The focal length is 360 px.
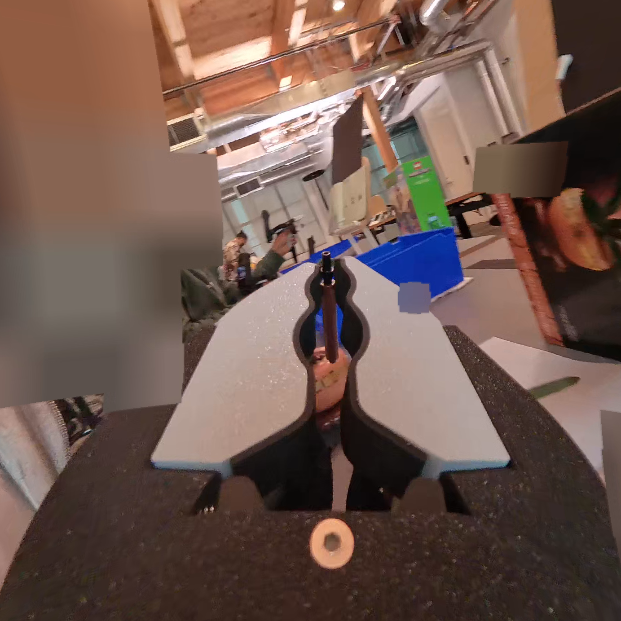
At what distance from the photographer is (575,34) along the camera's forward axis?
305 mm

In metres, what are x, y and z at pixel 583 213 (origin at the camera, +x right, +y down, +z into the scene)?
(0.194, -0.069, 0.236)

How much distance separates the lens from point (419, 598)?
4.5cm

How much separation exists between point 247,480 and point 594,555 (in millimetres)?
53

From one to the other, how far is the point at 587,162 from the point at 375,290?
0.702 ft

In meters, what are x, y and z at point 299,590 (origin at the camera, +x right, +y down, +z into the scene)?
(-0.001, 0.035, 0.047)

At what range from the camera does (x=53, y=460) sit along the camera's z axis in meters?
0.311

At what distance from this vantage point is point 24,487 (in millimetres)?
285

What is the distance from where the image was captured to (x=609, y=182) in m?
0.209

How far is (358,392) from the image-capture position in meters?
0.076

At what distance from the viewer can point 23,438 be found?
0.964 feet

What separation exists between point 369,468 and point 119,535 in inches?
1.71

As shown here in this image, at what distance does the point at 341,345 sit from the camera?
41.2cm

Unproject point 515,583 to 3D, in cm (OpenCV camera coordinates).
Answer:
(2.6, 3.4, 4.6)

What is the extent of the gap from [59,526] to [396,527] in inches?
1.97

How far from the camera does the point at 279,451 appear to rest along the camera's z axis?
69 mm
